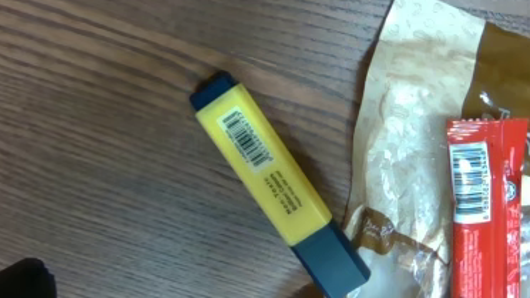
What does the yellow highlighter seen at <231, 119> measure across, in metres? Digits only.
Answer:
0.024
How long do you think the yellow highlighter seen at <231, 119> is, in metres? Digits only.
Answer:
0.116
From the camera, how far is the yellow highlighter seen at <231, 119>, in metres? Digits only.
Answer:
0.204
